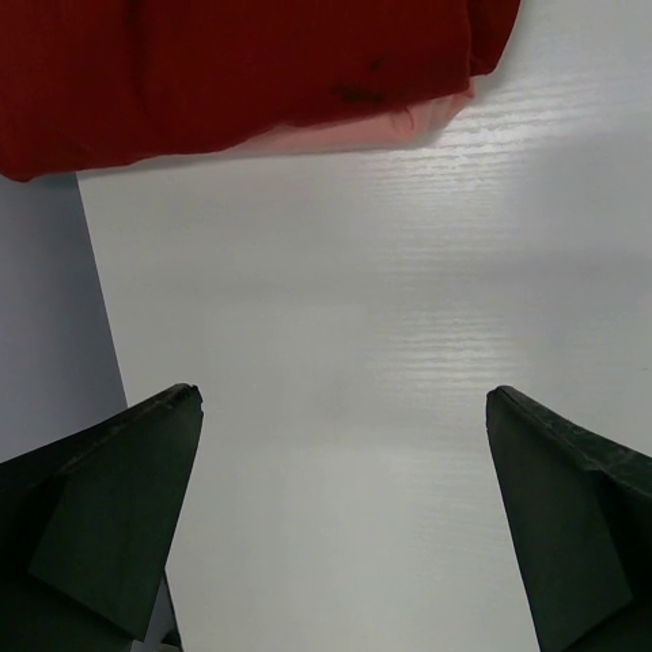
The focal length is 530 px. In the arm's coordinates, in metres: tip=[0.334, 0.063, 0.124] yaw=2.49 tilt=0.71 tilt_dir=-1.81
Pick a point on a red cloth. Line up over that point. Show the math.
Red cloth: at (193, 68)
Going straight down, the gripper lands at: (423, 313)
Gap right in the picture: about -0.073 m
Gap up in the picture: about 0.099 m
Picture right, in the arm's axes = (cos(yaw), sin(yaw)) = (cos(2.49), sin(2.49)) = (-0.795, 0.606)
Picture up, in the arm's axes = (-sin(yaw), cos(yaw)) = (-0.606, -0.795)
Move = gap right * picture right + gap up * picture up = -0.073 * (-0.795, 0.606) + 0.099 * (-0.606, -0.795) = (-0.002, -0.123) m
New position = tip + move = (0.334, 0.063) + (-0.002, -0.123) = (0.332, -0.060) m
Distance to move = sqrt((-0.002)^2 + (-0.123)^2) = 0.123 m
Lined up before moving (within 0.02 m)? 0.123 >= 0.02, so no
